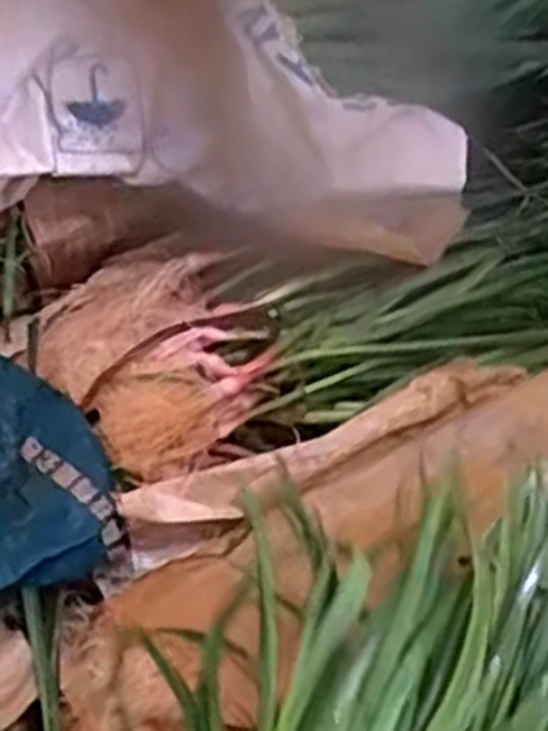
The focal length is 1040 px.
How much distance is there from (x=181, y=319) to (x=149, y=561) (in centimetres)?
18.5

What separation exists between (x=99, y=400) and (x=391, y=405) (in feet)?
0.693

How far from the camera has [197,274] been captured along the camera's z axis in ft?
2.701

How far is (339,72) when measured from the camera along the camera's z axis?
78.6 cm

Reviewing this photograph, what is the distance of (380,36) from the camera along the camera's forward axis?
0.798 metres

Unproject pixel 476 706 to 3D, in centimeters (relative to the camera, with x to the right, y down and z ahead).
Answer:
(7.1, 11.9, 36.5)

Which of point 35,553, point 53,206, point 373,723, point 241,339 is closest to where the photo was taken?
point 373,723

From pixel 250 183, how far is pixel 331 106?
7.8 centimetres

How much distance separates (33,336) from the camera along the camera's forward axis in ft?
2.706

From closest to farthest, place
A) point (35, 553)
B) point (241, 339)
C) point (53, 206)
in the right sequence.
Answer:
point (35, 553) < point (241, 339) < point (53, 206)

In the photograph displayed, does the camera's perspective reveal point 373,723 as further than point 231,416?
No

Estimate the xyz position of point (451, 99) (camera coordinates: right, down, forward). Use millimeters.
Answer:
(139, -209, 827)

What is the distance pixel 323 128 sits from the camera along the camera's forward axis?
0.733 meters

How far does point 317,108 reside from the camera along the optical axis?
726 mm

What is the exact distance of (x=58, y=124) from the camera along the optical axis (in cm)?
73.5

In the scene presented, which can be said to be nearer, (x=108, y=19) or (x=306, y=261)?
(x=108, y=19)

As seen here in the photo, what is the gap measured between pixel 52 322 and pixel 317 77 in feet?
0.950

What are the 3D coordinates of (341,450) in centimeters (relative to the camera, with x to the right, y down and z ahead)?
(4.6, 5.9, 71.8)

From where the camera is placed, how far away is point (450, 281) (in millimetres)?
803

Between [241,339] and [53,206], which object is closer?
[241,339]

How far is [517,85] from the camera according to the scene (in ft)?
2.737

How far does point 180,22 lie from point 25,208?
0.226 meters

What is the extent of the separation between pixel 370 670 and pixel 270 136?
447 millimetres
